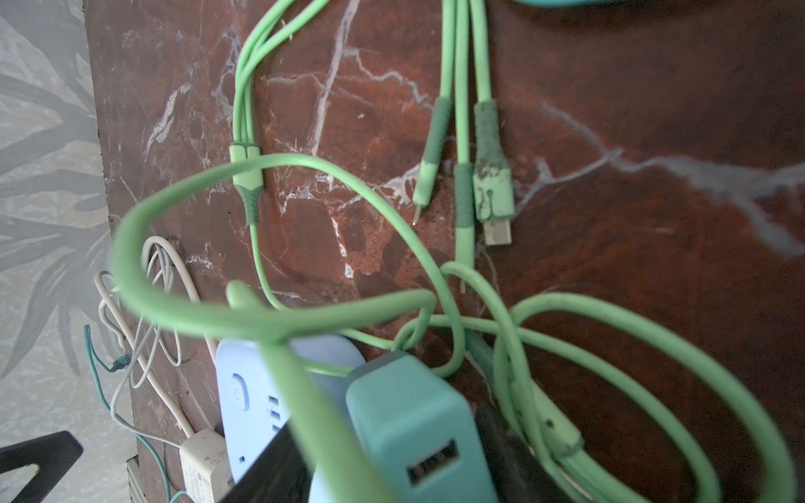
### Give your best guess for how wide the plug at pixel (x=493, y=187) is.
0.010 m

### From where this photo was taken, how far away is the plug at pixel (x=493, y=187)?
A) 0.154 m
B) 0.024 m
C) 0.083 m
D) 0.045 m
C)

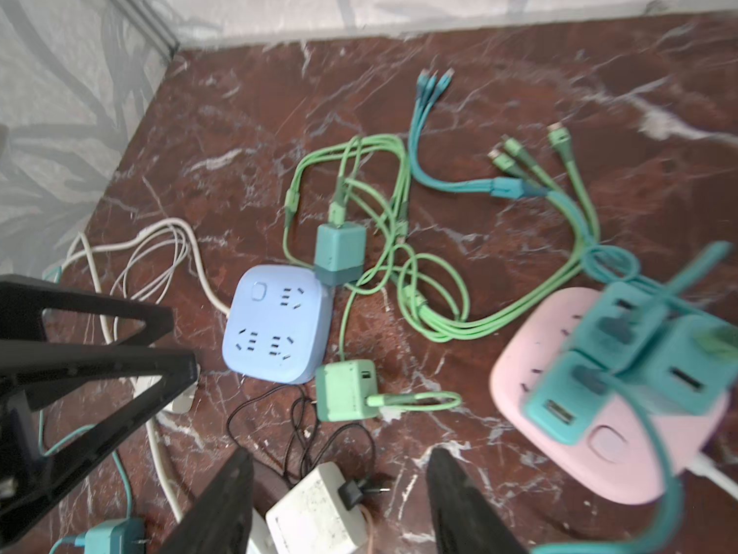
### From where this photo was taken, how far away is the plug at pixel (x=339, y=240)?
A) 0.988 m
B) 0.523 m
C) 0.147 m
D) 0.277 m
D)

